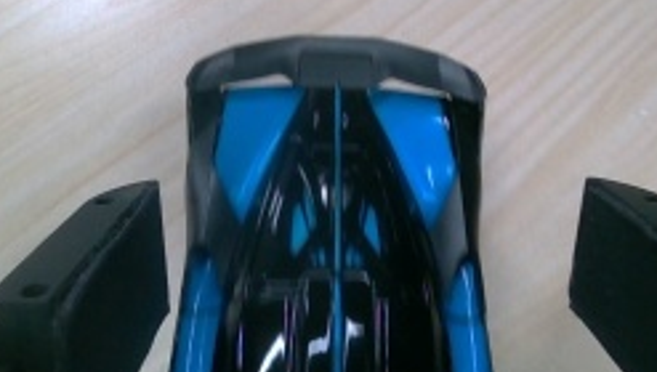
Prompt: What's the range from the camera to pixel column 160, row 134 (mm)?
Response: 162 mm

Prompt: What's the range from the camera to pixel column 190, row 370 (mm)?
Response: 109 mm

Prompt: What's the range from the camera to pixel column 179, row 17 (mm)?
Response: 183 mm

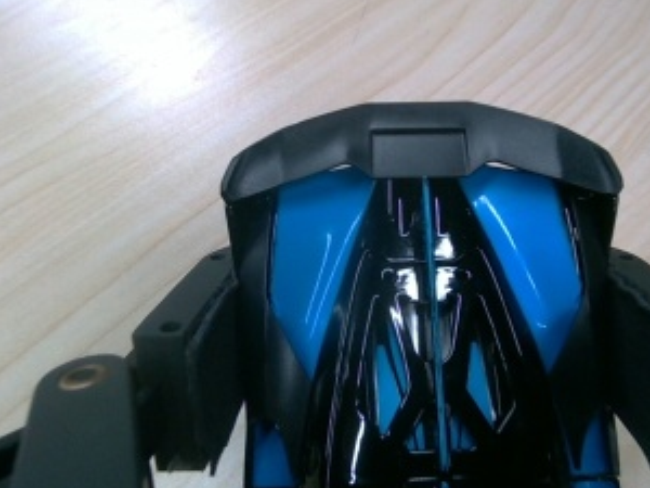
Prompt: What's the range from the camera to pixel column 308, row 44 (mm)?
Response: 191 mm

Prompt: What's the range from the camera to pixel column 293, row 298 (mm)?
Response: 78 mm

Prompt: What's the range from the camera to pixel column 384, row 5 (mm)?
Response: 201 mm

